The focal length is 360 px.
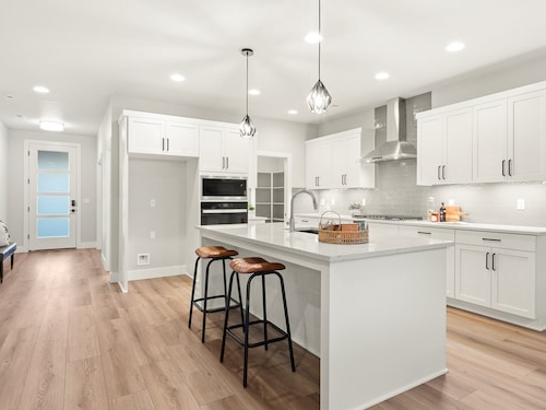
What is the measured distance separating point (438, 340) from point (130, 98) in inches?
204

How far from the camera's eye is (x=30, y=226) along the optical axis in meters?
8.69

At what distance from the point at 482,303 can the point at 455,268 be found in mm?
433

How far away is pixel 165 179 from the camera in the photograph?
5923 mm

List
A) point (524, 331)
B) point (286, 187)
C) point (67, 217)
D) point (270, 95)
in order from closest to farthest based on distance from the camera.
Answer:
point (524, 331) < point (270, 95) < point (286, 187) < point (67, 217)

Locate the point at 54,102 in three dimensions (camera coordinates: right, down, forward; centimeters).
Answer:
(-350, -165, 598)

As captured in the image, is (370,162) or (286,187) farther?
(286,187)

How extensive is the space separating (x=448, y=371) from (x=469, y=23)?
2.86 m

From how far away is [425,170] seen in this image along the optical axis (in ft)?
15.5

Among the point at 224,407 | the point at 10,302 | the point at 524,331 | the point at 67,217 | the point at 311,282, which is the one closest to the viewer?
the point at 224,407

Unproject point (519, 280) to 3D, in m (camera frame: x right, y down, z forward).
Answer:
(2.38, 0.73, 3.39)

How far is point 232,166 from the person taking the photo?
570cm

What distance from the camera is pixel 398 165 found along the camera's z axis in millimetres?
5557

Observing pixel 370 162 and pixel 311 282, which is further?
pixel 370 162

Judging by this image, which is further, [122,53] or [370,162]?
[370,162]

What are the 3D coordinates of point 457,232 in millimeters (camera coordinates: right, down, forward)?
(2052, 302, 3929)

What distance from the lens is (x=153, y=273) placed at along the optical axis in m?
5.79

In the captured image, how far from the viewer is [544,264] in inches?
132

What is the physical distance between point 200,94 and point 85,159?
5139 mm

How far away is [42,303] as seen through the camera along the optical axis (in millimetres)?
4438

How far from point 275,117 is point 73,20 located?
13.0ft

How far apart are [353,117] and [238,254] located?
12.9 feet

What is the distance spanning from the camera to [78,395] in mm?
2376
